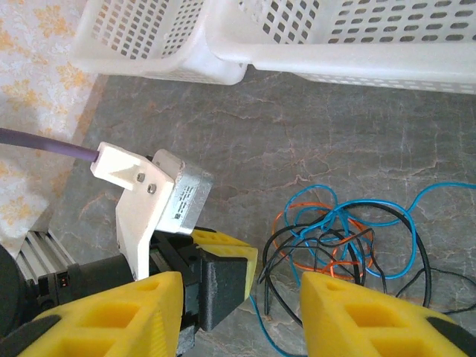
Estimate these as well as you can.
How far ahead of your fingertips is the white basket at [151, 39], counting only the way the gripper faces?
about 41.9 cm

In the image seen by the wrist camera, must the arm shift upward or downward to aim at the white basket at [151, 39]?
up

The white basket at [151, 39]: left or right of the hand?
left

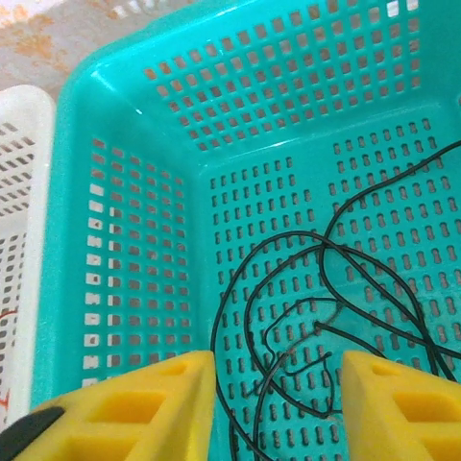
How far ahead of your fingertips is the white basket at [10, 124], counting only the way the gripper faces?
about 18.8 cm

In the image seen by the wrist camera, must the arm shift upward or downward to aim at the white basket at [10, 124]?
up

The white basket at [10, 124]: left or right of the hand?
left

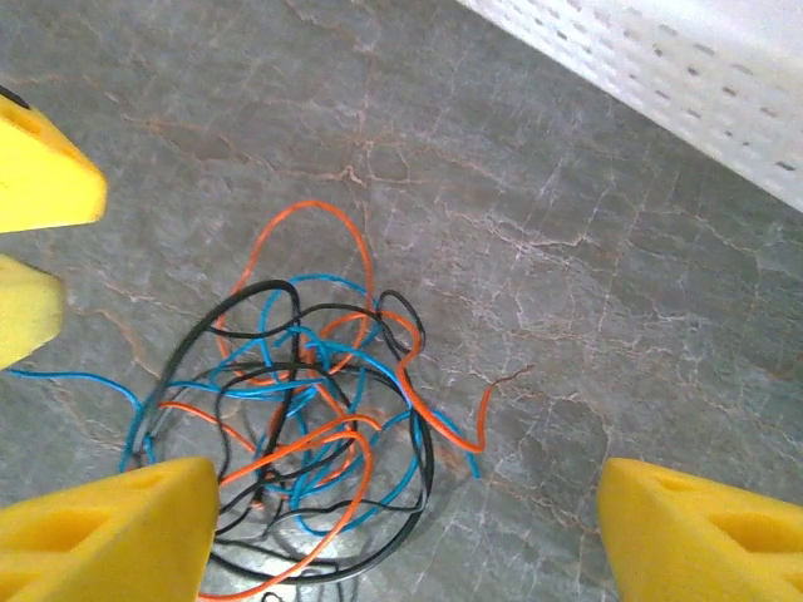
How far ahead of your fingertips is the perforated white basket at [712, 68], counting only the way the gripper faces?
about 6.4 cm

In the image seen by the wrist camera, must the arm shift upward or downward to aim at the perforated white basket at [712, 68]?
up

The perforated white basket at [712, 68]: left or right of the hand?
right

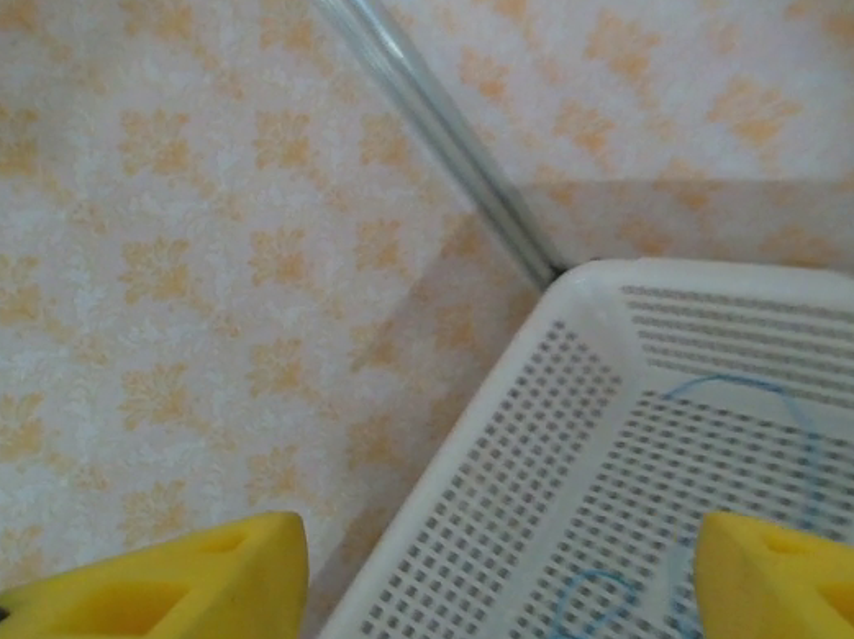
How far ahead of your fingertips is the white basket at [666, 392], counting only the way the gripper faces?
about 34.3 cm

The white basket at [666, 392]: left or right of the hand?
right

